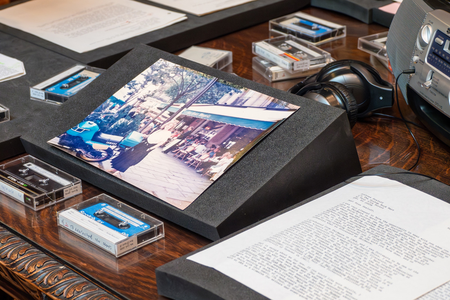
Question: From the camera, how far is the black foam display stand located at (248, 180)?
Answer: 33.2 inches

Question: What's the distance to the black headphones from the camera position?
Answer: 41.5 inches

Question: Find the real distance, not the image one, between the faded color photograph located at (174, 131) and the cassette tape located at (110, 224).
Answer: 6.0 inches

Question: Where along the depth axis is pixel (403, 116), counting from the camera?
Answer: 43.4 inches

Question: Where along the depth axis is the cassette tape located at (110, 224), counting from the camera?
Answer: 32.9 inches

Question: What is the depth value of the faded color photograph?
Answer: 36.2 inches

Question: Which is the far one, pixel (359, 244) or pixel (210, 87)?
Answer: pixel (210, 87)

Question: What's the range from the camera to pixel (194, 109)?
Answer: 37.2 inches

